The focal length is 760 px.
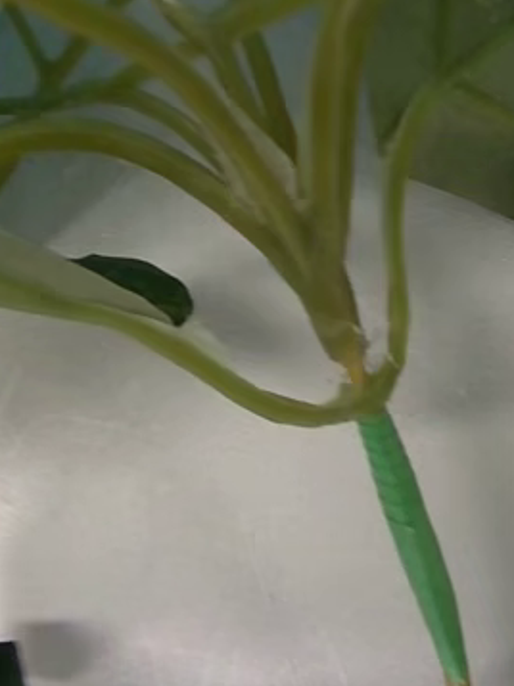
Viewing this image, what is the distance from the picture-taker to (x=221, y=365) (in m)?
0.100

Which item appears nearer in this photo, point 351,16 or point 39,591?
point 351,16

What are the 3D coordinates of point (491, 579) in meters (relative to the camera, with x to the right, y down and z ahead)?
(0.033, 0.033, 0.104)

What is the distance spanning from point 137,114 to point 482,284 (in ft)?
0.160

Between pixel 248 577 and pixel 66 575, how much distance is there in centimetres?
2.6

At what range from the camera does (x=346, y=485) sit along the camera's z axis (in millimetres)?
103

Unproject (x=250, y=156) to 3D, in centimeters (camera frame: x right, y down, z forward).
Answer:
(-0.1, -2.4, 9.4)

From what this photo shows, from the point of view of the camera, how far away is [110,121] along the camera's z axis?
95 mm

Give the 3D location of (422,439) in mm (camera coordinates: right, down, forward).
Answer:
(22, 13, 100)

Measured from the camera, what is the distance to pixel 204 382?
0.100m

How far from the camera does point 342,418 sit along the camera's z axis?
0.329 feet

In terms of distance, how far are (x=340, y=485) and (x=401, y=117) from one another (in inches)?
1.94

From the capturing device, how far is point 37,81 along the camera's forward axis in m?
0.094

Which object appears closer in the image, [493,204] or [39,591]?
[493,204]

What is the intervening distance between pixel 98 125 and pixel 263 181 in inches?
0.87

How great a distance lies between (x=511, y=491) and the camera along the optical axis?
0.100 meters

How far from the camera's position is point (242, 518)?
0.348ft

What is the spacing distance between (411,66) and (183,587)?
77 mm

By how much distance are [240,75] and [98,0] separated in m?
0.019

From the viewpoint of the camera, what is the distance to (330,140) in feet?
0.308
